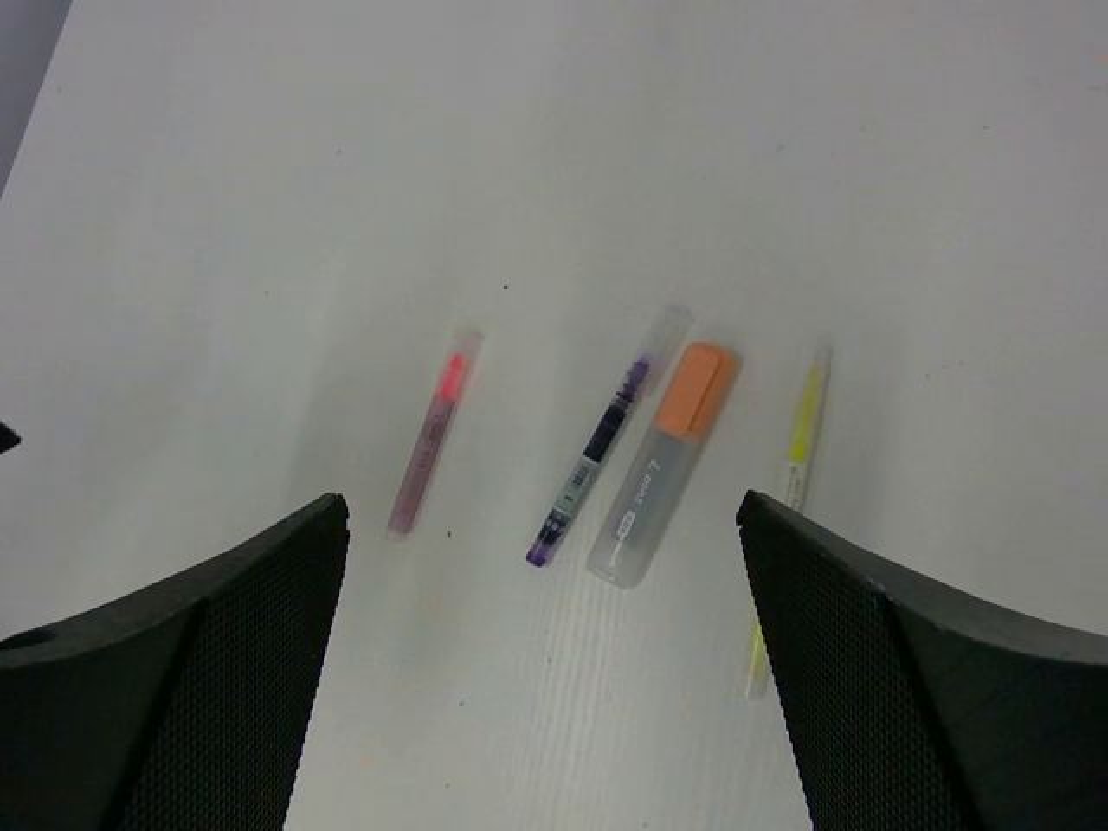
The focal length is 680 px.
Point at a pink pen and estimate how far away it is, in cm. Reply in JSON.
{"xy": [433, 433], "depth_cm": 37.1}
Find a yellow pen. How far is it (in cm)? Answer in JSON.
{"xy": [809, 407], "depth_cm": 29.8}
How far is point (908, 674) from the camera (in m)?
0.08
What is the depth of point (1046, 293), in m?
0.27
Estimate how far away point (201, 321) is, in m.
0.46
